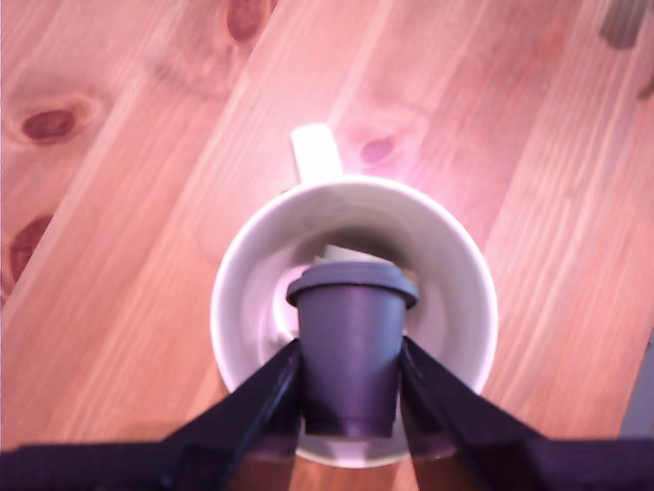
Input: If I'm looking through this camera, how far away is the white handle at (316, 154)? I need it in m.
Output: 0.153 m.
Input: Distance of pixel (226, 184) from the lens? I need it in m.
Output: I'd estimate 0.215 m.
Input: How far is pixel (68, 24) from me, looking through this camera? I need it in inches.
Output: Maybe 8.8 in.
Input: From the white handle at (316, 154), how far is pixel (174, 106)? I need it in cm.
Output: approx 10.3 cm
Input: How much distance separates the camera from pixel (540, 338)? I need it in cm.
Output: Roughly 21.1 cm.
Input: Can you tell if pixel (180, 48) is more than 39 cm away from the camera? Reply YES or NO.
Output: NO.
